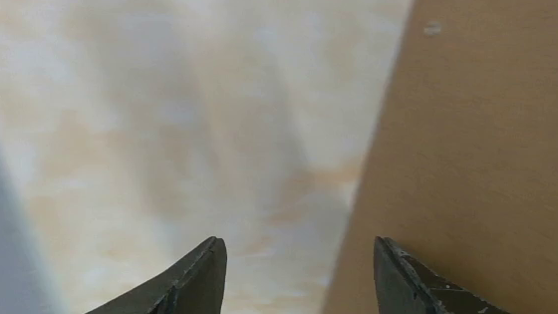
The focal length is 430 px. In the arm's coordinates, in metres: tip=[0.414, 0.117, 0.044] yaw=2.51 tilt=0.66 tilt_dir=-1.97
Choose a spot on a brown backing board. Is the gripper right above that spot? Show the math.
Brown backing board: at (537, 183)
Where the gripper would land: (312, 226)
Offset right in the picture ~ 0.074 m
Offset up in the picture ~ 0.026 m
Picture right, in the arm's axes = (cos(yaw), sin(yaw)) = (cos(2.51), sin(2.51)) = (-0.807, 0.590)
Picture up, in the arm's axes = (-sin(yaw), cos(yaw)) = (-0.590, -0.807)
Move = offset right * picture right + offset up * picture up = 0.074 * (-0.807, 0.590) + 0.026 * (-0.590, -0.807) = (-0.075, 0.023) m
Goal = tip + move = (0.414, 0.117) + (-0.075, 0.023) = (0.339, 0.140) m
Length of the move = sqrt((-0.075)**2 + 0.023**2) = 0.078 m
Lined up (within 0.02 m)? 0.078 >= 0.02, so no
